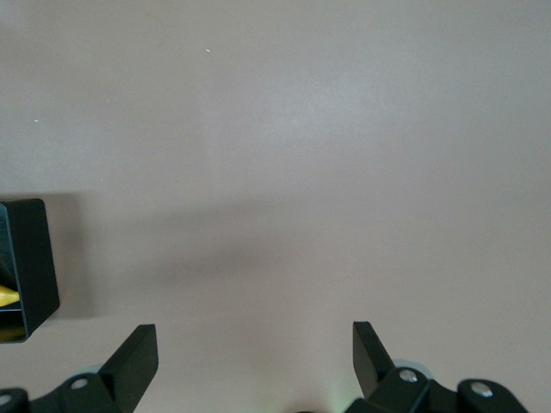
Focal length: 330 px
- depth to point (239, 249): 0.639 metres.
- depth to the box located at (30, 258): 0.567 metres.
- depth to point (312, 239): 0.635 metres.
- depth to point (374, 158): 0.609 metres.
